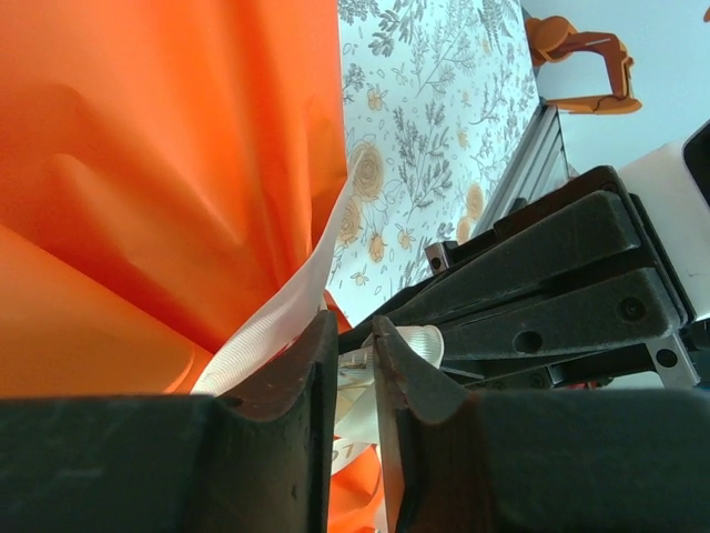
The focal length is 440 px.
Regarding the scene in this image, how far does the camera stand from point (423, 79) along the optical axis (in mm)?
362

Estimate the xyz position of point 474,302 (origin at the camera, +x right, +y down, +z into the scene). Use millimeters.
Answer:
(43, 12, 152)

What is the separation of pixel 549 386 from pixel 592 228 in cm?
6.7

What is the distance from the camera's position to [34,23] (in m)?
0.118

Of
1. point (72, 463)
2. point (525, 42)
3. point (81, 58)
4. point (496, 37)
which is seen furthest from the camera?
point (525, 42)

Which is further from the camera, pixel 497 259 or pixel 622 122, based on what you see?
pixel 622 122

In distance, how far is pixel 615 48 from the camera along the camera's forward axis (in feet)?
1.853

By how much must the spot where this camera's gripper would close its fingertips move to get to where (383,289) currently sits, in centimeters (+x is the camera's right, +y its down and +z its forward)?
(2.4, -0.2, 18.3)

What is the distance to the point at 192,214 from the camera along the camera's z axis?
0.510ft

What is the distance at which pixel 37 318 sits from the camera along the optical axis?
11.8 centimetres

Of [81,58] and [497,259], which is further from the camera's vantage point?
[497,259]

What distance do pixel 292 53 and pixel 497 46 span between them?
400mm

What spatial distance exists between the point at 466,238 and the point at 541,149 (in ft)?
0.887

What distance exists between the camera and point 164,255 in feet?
0.502

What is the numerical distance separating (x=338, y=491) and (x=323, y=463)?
0.488ft

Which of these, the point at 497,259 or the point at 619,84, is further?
the point at 619,84

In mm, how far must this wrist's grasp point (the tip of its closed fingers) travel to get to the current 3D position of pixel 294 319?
28

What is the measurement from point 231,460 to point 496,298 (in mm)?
129

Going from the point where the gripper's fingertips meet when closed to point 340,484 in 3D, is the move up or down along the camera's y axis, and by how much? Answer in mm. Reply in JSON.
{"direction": "down", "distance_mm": 91}

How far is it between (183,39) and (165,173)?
44mm

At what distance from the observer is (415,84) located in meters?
0.353

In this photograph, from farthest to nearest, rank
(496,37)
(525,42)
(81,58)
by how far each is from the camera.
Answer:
(525,42), (496,37), (81,58)

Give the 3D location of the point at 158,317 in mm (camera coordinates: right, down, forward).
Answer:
(-68, 18, 154)

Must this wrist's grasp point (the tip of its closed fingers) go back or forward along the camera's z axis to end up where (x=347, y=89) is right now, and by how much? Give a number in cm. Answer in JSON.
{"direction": "forward", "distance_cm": 14.0}

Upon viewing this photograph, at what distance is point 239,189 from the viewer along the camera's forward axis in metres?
0.166

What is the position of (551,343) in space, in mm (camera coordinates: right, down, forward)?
(66, 25, 142)

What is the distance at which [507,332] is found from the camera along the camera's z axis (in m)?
0.147
